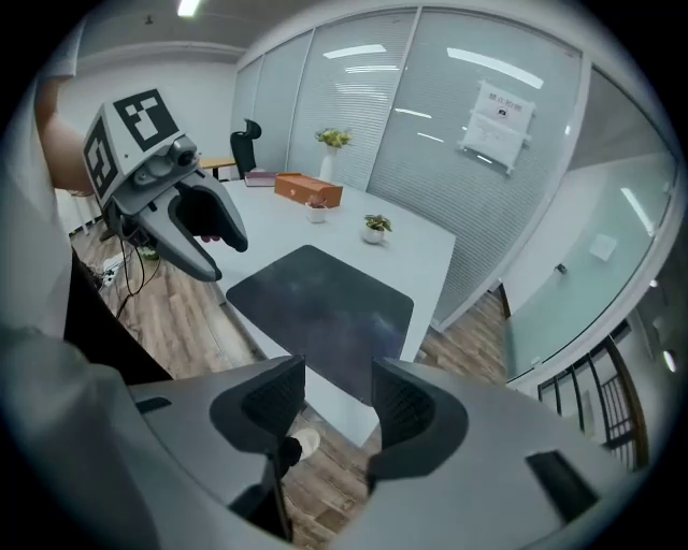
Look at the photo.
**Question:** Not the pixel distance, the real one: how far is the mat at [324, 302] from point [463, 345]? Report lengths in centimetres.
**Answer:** 157.0 centimetres

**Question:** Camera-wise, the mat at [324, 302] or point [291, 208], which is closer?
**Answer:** The mat at [324, 302]

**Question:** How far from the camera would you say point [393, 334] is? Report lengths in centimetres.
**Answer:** 22.8 centimetres

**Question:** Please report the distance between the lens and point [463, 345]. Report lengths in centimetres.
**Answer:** 118.5 centimetres

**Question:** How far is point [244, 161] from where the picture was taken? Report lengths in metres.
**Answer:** 1.077 metres

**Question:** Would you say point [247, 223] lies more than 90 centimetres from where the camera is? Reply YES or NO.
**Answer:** NO

